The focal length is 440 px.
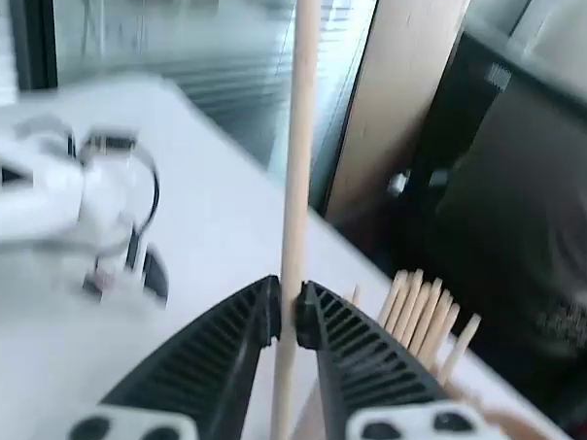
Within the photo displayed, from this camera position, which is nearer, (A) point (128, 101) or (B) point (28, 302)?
(B) point (28, 302)

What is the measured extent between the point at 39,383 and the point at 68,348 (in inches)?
1.23

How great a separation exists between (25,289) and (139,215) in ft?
0.416

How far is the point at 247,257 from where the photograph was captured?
0.458 meters

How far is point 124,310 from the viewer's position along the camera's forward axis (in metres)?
0.382

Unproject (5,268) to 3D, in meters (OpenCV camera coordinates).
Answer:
(-0.247, 0.042, 0.385)

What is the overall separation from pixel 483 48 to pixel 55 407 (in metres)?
0.714

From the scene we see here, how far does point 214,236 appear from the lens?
46.7cm

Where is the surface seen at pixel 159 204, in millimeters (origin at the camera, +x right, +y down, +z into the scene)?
(-145, -17, 480)

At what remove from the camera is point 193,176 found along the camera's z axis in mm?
530

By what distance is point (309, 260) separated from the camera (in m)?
0.478

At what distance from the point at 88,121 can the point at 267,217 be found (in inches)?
10.29

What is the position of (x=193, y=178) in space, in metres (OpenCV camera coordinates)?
(-0.119, -0.050, 0.527)

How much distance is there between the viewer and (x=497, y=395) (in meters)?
0.424

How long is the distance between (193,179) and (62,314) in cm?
21.4

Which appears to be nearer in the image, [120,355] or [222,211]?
[120,355]

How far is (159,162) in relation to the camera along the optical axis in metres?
0.533

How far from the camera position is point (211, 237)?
0.464 m

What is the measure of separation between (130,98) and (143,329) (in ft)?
1.223

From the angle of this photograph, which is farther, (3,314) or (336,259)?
(336,259)

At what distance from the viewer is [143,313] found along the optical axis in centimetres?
38.5
